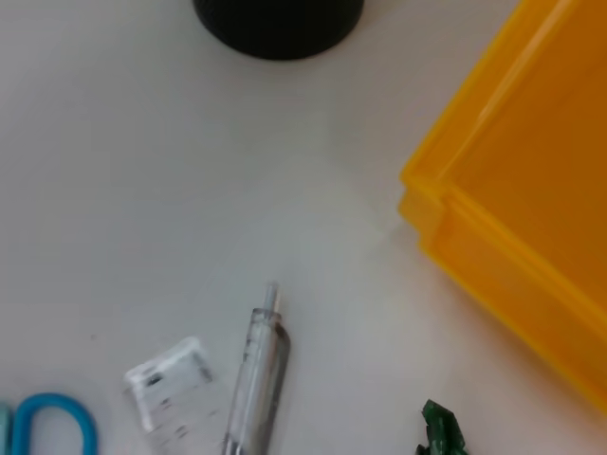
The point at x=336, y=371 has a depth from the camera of 21 cm.
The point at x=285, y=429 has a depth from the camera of 20 cm.
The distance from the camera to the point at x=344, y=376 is 21 cm.
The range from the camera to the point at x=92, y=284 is 21 cm.
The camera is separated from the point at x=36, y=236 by 22 cm.
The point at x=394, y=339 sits 21 cm from the camera.
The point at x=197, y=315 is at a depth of 21 cm.
